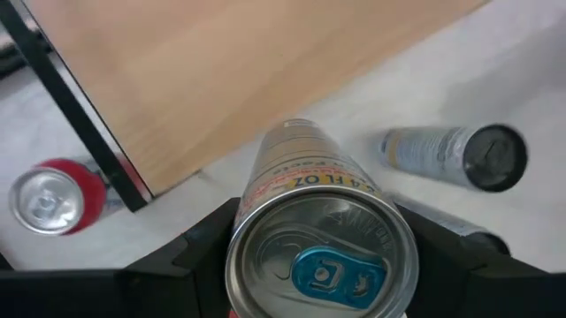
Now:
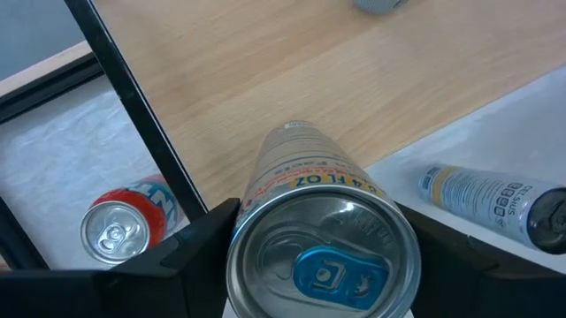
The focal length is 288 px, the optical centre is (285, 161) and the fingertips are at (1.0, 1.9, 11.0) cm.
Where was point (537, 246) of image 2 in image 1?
[478, 186]
